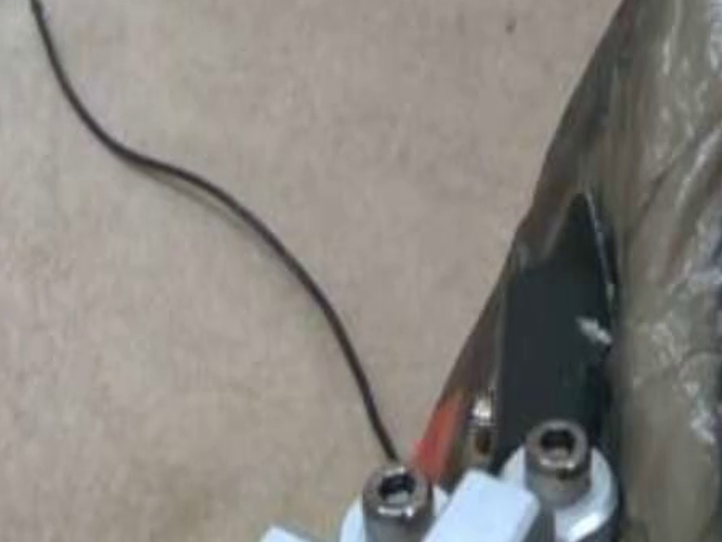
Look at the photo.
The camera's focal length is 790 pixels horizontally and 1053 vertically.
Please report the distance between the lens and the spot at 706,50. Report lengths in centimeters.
Approx. 11.5 cm.
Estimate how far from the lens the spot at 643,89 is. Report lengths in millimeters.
Approx. 122 mm.
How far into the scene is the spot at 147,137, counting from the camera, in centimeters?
Approx. 66.1 cm.
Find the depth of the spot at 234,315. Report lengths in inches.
Approx. 22.8 in.
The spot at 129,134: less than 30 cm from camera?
No.
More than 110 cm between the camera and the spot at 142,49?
No.
